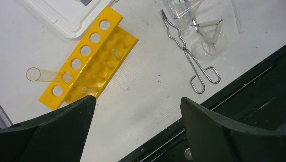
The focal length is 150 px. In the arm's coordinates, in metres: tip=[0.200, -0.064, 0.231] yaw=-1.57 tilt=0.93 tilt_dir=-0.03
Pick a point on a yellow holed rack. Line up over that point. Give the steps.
Yellow holed rack: pixel (91, 57)
Going straight down, the gripper lands at: (136, 93)
Error right in the picture ~ -0.089 m
Error up in the picture ~ 0.072 m
Picture right, in the arm's axes = (cos(yaw), sin(yaw)) = (cos(-1.57), sin(-1.57)) = (0.001, -1.000)
Picture up, in the arm's axes = (-sin(yaw), cos(yaw)) = (1.000, 0.001)
Move = error right * picture right + error up * picture up = -0.089 * (0.001, -1.000) + 0.072 * (1.000, 0.001) = (0.072, 0.089) m
New position = tip + move = (0.200, -0.064) + (0.072, 0.089) = (0.272, 0.025) m
Length of the move = sqrt(0.072**2 + 0.089**2) = 0.114 m
Lined up already (within 0.02 m)? 0.114 >= 0.02, so no
